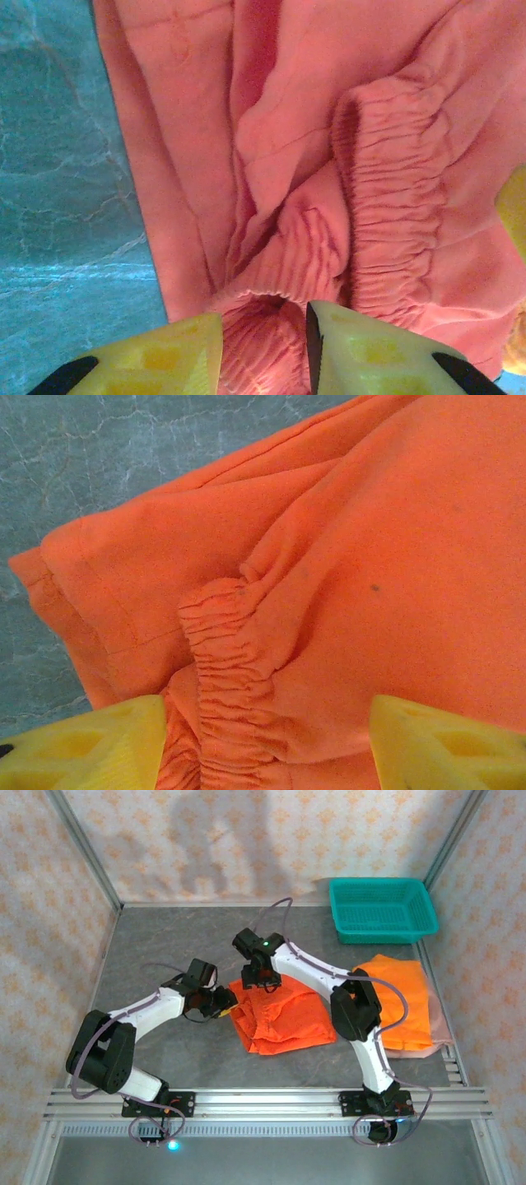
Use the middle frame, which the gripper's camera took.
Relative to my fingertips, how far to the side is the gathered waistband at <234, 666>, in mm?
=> From here, 13 mm to the left.
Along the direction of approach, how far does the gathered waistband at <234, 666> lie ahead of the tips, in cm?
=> Around 3.4 cm to go.
